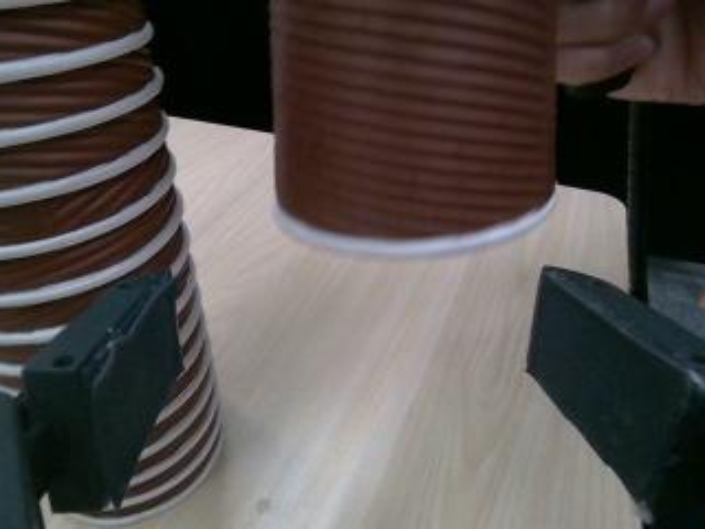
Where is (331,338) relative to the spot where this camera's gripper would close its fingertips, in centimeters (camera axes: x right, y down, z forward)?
(-1.3, 3.9, 18.8)

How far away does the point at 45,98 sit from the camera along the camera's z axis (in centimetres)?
10.7

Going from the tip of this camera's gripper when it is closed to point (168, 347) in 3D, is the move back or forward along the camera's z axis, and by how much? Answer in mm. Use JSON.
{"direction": "back", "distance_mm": 25}

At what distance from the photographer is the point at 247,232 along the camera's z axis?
0.397 meters

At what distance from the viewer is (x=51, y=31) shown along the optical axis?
0.104 m

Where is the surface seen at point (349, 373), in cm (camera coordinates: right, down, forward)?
(-0.2, 6.3, 27.9)

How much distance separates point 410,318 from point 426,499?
0.405ft

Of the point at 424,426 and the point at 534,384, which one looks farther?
the point at 534,384

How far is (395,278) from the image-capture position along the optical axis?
0.355 metres

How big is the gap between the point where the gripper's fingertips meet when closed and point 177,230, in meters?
0.085

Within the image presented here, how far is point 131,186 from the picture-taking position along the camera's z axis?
0.441ft

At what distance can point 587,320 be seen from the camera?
0.280ft

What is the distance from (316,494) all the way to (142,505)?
7.6cm

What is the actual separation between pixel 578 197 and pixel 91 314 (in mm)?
483

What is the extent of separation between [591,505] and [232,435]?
17.1 cm

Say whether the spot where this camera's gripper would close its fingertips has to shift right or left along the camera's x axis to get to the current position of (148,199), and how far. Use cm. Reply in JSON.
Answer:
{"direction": "left", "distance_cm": 6.1}

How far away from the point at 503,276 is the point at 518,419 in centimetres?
13.0

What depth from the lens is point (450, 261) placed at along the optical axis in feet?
1.242

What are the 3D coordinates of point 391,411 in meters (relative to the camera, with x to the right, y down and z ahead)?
(0.020, 0.079, 0.259)

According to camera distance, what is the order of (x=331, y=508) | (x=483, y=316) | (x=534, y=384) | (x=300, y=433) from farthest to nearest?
(x=483, y=316), (x=534, y=384), (x=300, y=433), (x=331, y=508)

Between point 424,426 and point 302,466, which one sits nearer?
point 302,466

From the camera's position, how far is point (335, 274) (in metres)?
0.356

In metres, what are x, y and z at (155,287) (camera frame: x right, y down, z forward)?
(-0.037, 0.004, 0.088)

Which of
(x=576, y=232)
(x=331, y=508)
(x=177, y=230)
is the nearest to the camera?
(x=177, y=230)

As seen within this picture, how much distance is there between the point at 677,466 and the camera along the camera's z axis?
0.071 m

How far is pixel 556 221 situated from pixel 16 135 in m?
0.421

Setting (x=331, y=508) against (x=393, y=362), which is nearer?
(x=331, y=508)
